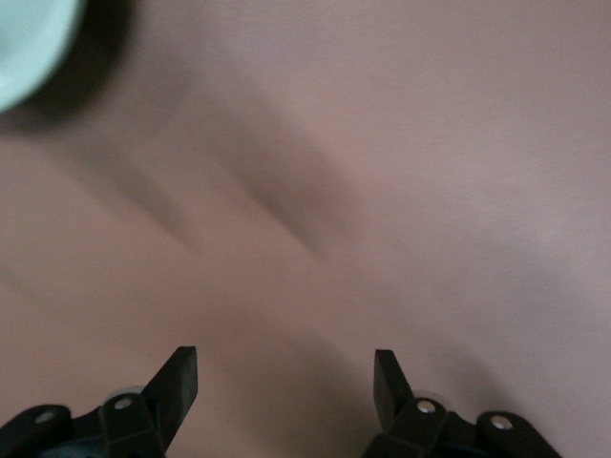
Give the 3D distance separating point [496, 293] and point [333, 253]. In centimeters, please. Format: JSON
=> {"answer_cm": 10.4}
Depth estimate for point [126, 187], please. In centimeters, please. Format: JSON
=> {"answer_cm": 22.9}
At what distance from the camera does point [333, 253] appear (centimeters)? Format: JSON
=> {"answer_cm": 23.0}
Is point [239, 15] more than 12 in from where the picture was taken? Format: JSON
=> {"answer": false}
